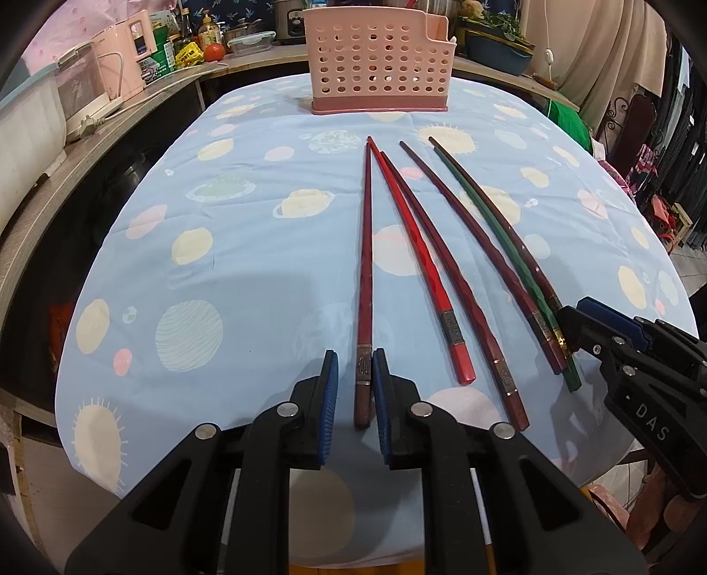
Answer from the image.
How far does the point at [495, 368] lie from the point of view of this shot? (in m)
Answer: about 0.121 metres
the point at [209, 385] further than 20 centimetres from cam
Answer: no
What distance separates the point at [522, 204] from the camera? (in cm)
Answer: about 19.5 centimetres
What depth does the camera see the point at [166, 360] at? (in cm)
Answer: about 12.5 centimetres
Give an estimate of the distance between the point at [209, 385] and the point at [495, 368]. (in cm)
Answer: about 14.7 centimetres
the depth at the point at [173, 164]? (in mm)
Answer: about 245 millimetres
